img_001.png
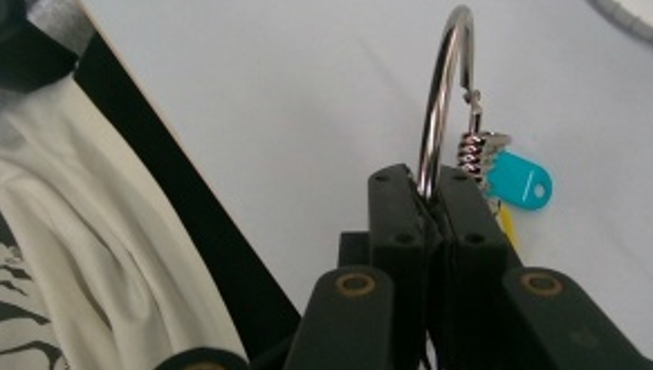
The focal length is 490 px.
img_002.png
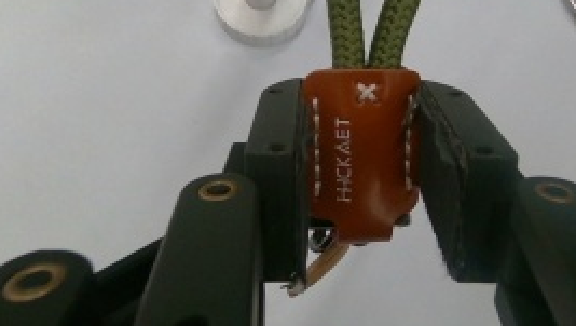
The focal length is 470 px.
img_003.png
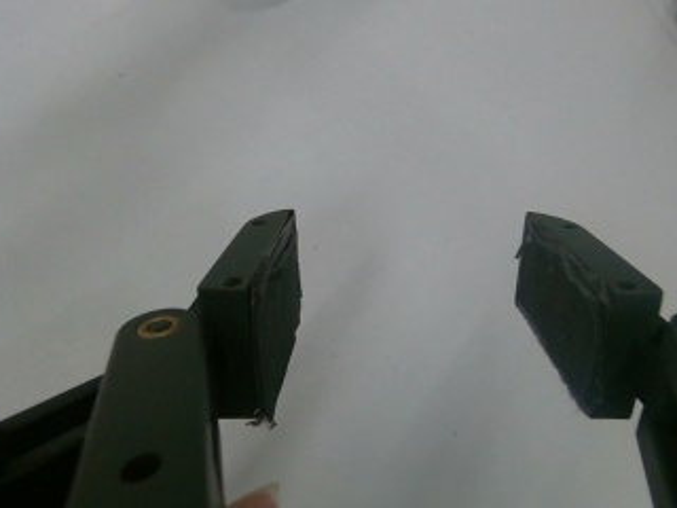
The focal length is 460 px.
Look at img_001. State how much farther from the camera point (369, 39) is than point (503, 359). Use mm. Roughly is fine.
Estimated 178 millimeters.
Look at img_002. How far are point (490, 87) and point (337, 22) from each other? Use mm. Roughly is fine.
Best guess: 227 millimeters.
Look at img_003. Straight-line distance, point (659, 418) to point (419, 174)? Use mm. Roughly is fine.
My estimate is 127 millimeters.
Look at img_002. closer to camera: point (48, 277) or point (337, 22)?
Point (48, 277), I think.
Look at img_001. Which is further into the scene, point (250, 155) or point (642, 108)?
That would be point (250, 155).
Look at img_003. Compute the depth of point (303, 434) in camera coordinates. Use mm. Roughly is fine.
It's about 145 millimeters away.
